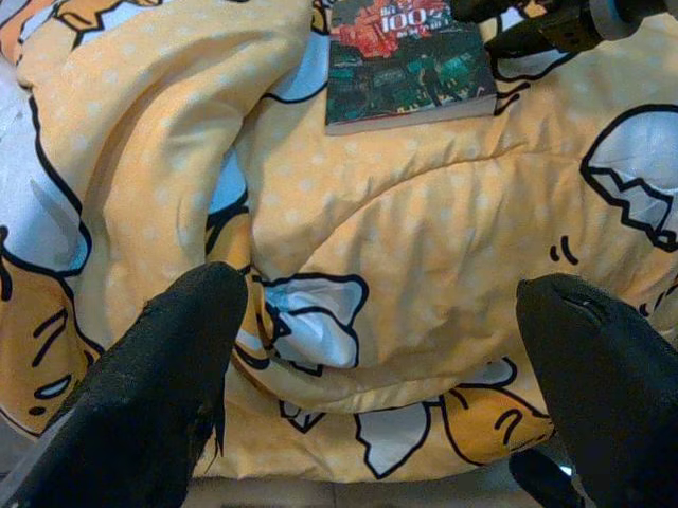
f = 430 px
[request] Along the viewing direction, how far away is the spot at pixel (x=564, y=412) (cm)? Roughly is fine. Say it as you would aloud.
[reply] Eight centimetres
[request] Now find how far the spot at pixel (x=116, y=235) is from the spot at pixel (x=561, y=84). I need it in cm. Roughly is fine. Say it as you would aloud.
[reply] Thirty-seven centimetres
[request] So how far away from us is the spot at pixel (x=116, y=235) in this picture (cm)? Roughly is fine. Say it as you would aloud.
[reply] Thirty-two centimetres
[request] Which is the more faraway one, the spot at pixel (x=144, y=213) or the spot at pixel (x=561, y=84)?
[reply] The spot at pixel (x=561, y=84)
[request] Report the point-to-point distance between the spot at pixel (x=221, y=315) and the spot at pixel (x=600, y=112). I need it in cm. Roughly is fine. Say it as you would aloud.
[reply] Thirty-six centimetres
[request] Find the distance between the spot at pixel (x=221, y=315) and the camera. I need it in cm. Roughly is fine. Say it as you would aloud.
[reply] Nine centimetres
